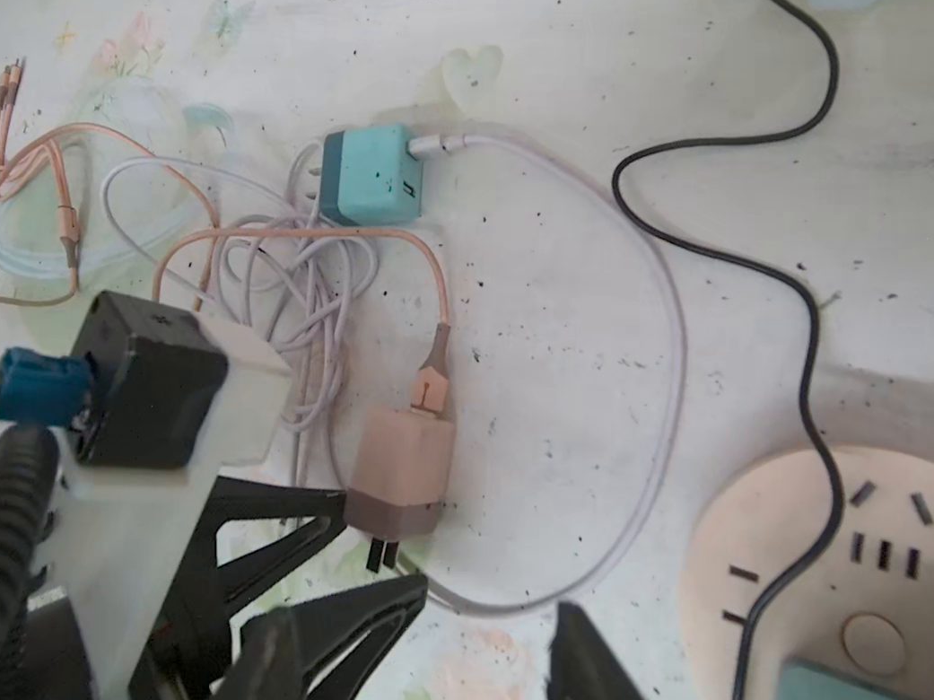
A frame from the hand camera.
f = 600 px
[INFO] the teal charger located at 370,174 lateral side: left
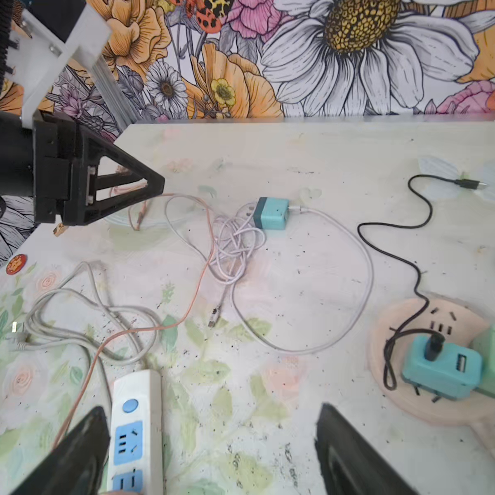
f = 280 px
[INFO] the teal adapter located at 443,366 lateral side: right
